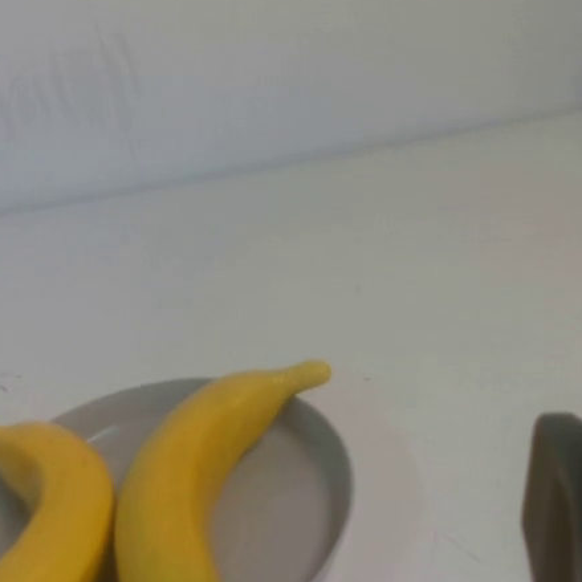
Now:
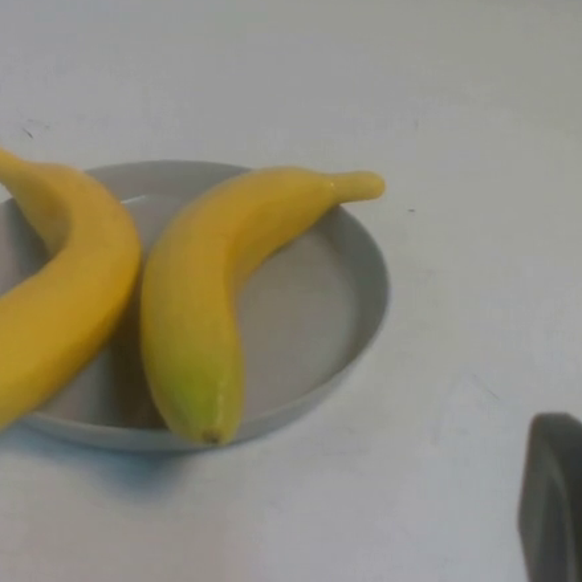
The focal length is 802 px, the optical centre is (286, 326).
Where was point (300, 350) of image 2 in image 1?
[280, 553]
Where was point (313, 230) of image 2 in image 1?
[276, 423]
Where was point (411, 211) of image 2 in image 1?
[365, 381]
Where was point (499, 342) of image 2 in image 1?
[469, 499]
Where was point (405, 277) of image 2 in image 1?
[369, 451]
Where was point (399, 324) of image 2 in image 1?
[372, 501]
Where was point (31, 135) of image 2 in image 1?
[3, 390]
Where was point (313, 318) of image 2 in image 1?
[288, 516]
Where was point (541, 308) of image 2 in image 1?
[503, 453]
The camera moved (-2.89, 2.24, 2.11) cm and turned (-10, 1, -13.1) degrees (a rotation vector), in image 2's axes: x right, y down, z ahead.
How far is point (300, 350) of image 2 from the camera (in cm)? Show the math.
Same point in image 1: (280, 553)
Lens distortion: small
With the camera's turn undone = (280, 553) rotated by (10, -1, 13.1) degrees = (232, 400)
Parallax in x = 232 − 300 = -68 px
Pixels from centre = 232 − 286 = -54 px
Depth = (focal length × move right − pixels from centre × move ahead) ÷ parallax = (802 × (-2.89) − (-54) × 2.11) ÷ (-68) = (-2317.78 − (-113.94)) ÷ (-68) = -2203.84 ÷ (-68) = 32.4 cm
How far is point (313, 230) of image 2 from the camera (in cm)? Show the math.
Same point in image 1: (276, 423)
Lens distortion: small
With the camera's turn undone = (276, 423) rotated by (10, -1, 13.1) degrees = (256, 277)
Parallax in x = 256 − 313 = -57 px
Pixels from centre = 256 − 286 = -30 px
Depth = (focal length × move right − pixels from centre × move ahead) ÷ parallax = (802 × (-2.89) − (-30) × 2.11) ÷ (-57) = (-2317.78 − (-63.3)) ÷ (-57) = -2254.48 ÷ (-57) = 39.6 cm
